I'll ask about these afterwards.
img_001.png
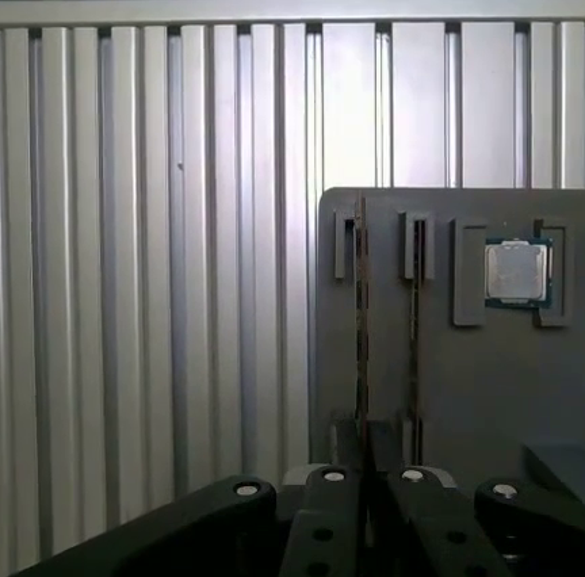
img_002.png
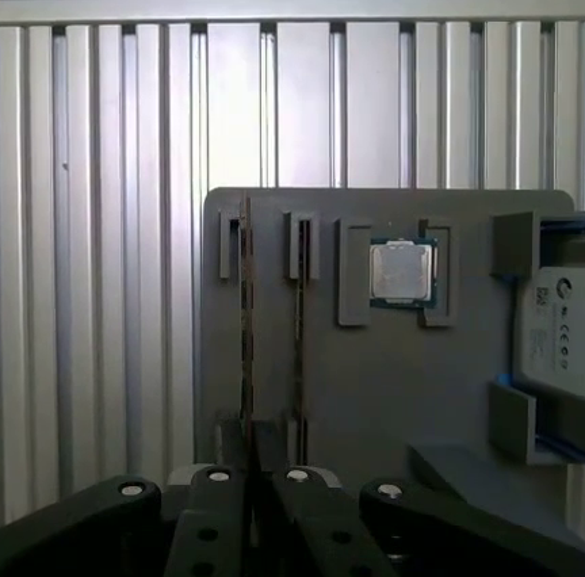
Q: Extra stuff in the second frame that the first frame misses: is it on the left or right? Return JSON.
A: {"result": "right"}
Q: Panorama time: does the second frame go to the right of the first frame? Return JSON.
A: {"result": "yes"}
